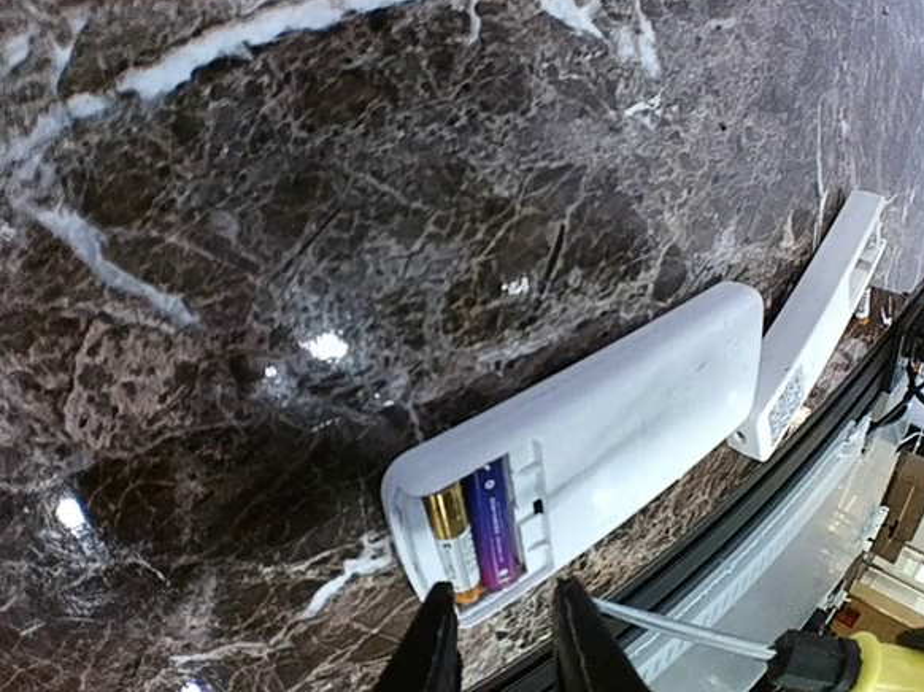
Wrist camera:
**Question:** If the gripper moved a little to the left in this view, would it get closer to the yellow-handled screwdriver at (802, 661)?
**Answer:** No.

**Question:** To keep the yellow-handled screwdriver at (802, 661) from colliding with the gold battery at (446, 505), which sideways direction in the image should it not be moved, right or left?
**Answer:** Left.

